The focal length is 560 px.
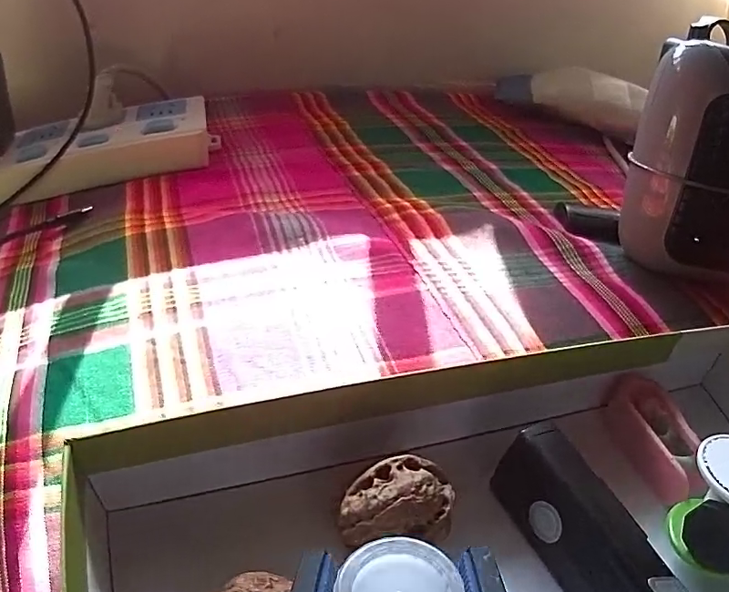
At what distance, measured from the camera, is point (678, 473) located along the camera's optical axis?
0.505ft

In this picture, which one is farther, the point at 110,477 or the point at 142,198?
the point at 142,198

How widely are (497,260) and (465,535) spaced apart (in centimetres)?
15.6

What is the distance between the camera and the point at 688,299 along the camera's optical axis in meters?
0.268

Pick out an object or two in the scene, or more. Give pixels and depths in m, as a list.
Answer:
- cream power strip [107, 162]: 0.308 m
- shallow cardboard box [305, 432]: 0.152 m
- worktop [305, 240]: 0.267 m

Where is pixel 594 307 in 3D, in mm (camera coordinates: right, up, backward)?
(108, -2, -250)

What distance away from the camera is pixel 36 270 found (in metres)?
0.244

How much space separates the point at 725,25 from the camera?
253 mm

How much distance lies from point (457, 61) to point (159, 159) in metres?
0.295

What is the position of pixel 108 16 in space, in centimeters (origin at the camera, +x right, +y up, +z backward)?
(-19.5, 22.7, -36.8)

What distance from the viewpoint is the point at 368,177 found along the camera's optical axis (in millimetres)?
335

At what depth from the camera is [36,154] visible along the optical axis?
0.302 m

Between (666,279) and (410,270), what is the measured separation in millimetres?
146

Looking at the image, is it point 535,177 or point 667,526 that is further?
point 535,177

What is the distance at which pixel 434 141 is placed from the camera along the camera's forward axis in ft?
1.291

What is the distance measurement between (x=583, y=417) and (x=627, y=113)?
338 mm

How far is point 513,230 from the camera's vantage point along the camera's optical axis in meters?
0.292

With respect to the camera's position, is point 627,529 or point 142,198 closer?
point 627,529
